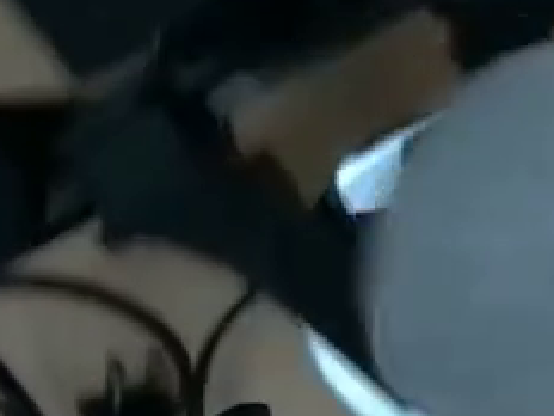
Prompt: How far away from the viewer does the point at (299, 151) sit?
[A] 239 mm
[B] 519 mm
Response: A

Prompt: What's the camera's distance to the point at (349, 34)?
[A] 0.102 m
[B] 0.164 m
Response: B

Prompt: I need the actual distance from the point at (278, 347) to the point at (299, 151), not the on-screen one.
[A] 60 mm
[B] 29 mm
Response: A

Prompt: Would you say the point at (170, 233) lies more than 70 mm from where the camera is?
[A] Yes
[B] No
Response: A

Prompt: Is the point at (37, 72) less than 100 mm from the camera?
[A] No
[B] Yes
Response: A

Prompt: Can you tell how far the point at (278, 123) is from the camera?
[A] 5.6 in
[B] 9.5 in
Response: B

